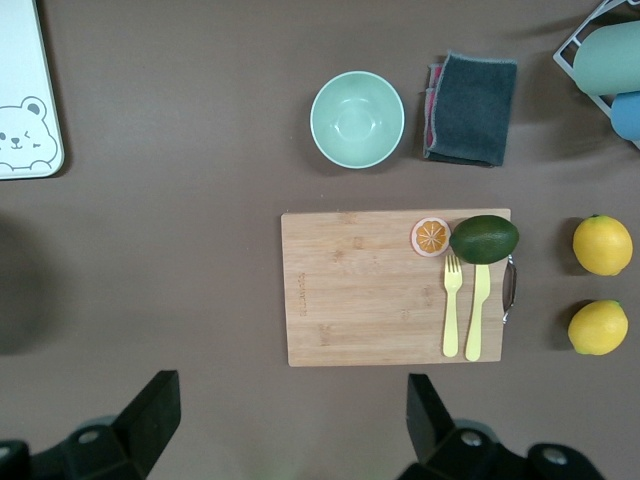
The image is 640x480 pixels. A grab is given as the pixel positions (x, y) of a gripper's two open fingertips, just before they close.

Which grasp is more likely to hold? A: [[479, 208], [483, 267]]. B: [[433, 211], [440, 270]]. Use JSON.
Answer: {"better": "A", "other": "misses"}

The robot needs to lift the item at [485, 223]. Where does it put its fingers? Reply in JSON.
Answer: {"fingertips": [[480, 207], [481, 268]]}

